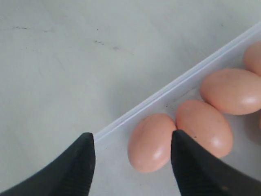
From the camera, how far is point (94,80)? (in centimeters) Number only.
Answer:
25.3
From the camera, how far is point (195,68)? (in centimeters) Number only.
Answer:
22.8
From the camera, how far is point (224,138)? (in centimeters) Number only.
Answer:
17.4
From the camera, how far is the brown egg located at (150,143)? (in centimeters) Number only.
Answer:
17.9
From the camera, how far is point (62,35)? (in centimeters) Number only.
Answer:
27.6
